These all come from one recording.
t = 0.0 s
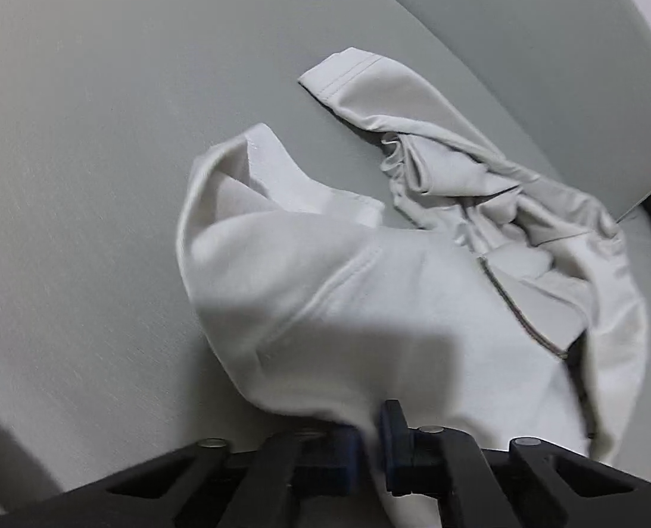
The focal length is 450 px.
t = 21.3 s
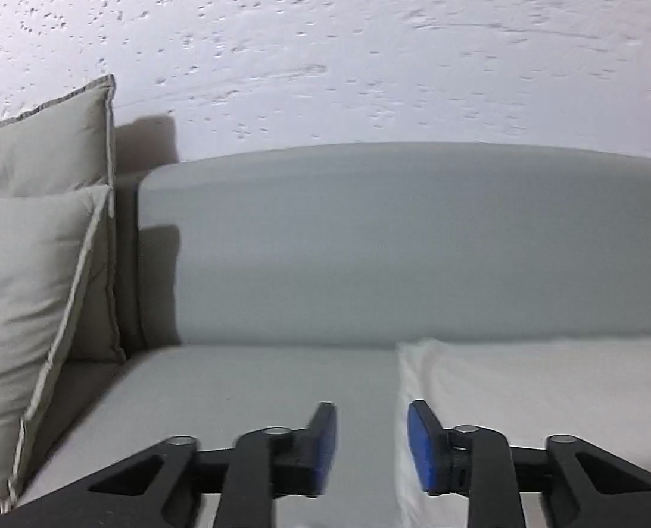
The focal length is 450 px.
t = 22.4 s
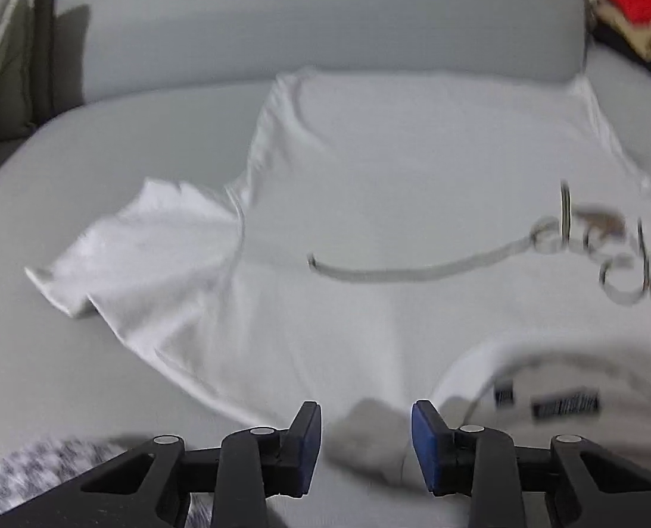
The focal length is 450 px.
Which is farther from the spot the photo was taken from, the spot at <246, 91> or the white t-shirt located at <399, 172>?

The more distant is the spot at <246, 91>.

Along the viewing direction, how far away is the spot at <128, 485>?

That's 7.8 cm.

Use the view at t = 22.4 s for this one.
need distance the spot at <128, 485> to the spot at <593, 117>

Just about 60.1 cm.

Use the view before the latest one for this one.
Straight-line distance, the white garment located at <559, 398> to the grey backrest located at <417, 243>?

Roughly 26.2 cm in a straight line.

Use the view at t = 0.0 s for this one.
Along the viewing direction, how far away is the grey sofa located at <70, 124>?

The depth is 14.3 cm.

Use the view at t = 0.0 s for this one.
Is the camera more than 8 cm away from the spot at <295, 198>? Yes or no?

Yes.

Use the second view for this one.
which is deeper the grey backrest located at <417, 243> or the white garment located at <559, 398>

The grey backrest sits farther back.

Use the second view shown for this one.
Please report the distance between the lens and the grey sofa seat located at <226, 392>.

Roughly 52.5 cm from the viewpoint.

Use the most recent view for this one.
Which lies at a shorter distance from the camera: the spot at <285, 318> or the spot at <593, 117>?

Closer: the spot at <285, 318>

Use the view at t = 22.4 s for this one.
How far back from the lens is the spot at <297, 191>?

35.4 cm.

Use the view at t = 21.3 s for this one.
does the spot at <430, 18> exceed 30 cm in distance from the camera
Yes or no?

Yes.

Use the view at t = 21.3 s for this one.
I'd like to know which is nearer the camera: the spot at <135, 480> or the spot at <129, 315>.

Pretty sure it's the spot at <135, 480>.

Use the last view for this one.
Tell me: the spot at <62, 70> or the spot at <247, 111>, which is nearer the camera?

It looks like the spot at <247, 111> is nearer.

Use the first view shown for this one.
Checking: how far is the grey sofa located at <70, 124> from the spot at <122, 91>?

It comes to 3.0 cm.

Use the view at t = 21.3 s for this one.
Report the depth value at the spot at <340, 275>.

I'd estimate 59.0 cm.

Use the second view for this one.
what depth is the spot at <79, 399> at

Maybe 54.0 cm.

